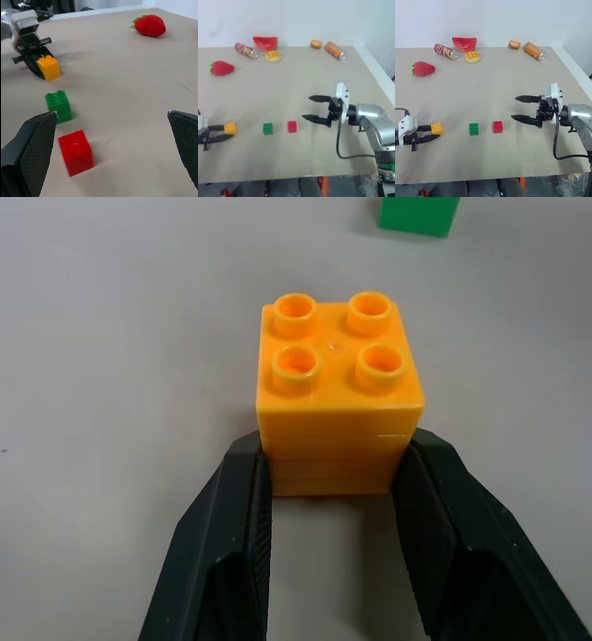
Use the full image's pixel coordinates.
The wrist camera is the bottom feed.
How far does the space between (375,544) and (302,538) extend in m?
0.018

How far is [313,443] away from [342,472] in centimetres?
1.5

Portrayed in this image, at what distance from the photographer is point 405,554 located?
8.6 centimetres

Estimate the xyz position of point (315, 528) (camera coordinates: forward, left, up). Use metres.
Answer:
(0.090, -0.005, -0.027)

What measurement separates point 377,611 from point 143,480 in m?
0.069

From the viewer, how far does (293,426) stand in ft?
0.240

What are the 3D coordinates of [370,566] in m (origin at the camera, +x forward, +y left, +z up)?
(0.085, -0.017, -0.034)

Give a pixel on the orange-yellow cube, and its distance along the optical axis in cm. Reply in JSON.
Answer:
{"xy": [338, 395], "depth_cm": 7.1}

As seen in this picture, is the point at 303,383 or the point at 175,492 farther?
the point at 175,492

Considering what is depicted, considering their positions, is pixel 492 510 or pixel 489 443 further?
pixel 489 443

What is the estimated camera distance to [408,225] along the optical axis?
0.169m

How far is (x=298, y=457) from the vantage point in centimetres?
8.2

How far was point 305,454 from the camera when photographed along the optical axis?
0.081m

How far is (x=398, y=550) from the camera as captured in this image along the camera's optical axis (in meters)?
0.086

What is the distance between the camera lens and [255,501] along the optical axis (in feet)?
0.222

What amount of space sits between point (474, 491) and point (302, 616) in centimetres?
4.5

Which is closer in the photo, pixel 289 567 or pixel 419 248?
pixel 289 567

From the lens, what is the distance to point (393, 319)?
0.282 feet
